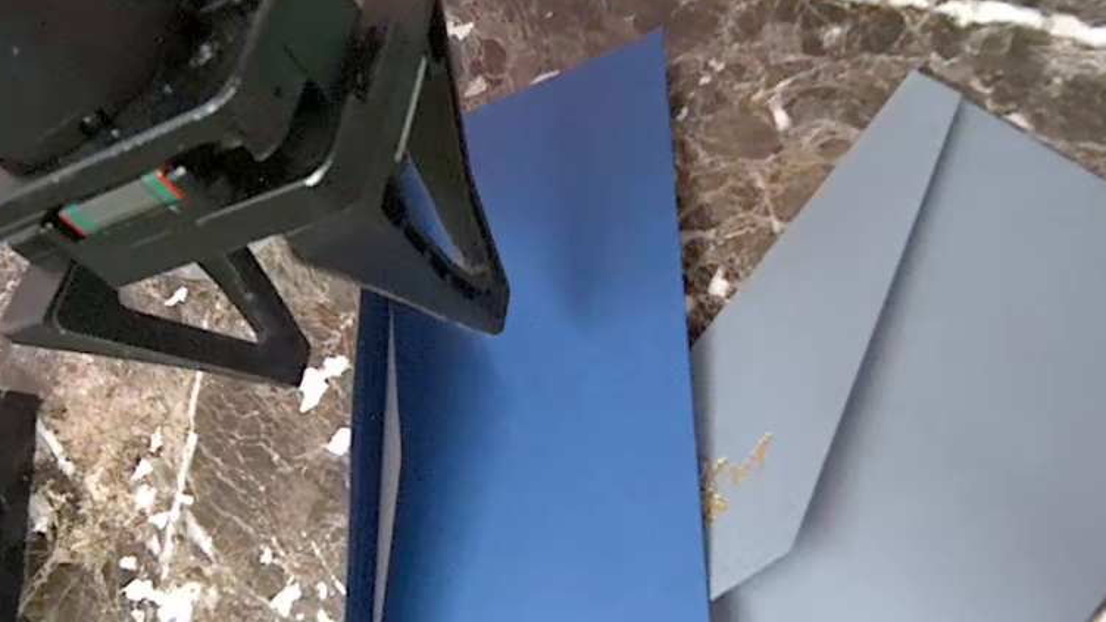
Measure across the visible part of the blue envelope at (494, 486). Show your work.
True size ≈ 10.1 cm
Edges: (349, 497), (701, 471)
Apparent size = √((701 - 349)² + (497 - 471)²) = 353 px
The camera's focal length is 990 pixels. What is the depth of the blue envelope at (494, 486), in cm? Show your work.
Distance from the camera = focal length × true size / apparent size = 990 × 10.1 / 353 = 28.3 cm
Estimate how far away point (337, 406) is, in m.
0.319
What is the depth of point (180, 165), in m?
0.185
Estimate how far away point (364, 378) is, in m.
0.291
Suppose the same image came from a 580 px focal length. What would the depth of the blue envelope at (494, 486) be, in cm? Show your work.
Distance from the camera = focal length × true size / apparent size = 580 × 10.1 / 353 = 16.6 cm
